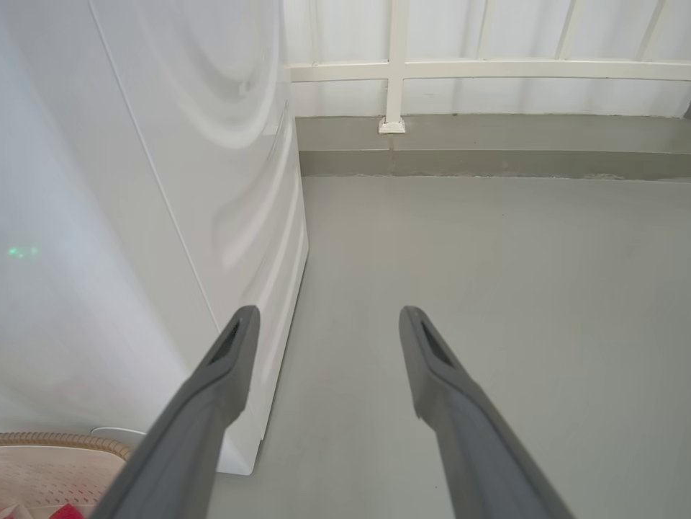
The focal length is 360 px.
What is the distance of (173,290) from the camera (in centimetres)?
22.4

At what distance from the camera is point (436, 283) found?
69.8 centimetres

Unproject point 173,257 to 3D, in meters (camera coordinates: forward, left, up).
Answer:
(0.223, 0.112, 0.001)

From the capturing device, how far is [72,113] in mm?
143

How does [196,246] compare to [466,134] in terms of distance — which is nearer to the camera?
[196,246]

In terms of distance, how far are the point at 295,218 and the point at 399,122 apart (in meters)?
0.618

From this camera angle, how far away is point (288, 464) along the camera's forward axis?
431mm

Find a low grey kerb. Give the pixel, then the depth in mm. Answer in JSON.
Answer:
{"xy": [505, 143], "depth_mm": 1015}

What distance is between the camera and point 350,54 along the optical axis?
108.0 centimetres

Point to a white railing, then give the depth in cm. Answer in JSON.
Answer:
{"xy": [505, 71], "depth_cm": 101.0}

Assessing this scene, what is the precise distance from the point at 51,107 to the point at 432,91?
1.214 meters

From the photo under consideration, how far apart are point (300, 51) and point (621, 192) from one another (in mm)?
943

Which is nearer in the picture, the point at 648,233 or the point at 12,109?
the point at 12,109

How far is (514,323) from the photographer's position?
62.0 centimetres

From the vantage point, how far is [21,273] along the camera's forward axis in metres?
0.186

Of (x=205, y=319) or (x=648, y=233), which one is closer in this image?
(x=205, y=319)

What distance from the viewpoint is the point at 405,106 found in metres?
1.214

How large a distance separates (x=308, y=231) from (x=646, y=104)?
44.74 inches

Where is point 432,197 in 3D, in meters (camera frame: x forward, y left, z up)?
(0.949, -0.220, 0.157)
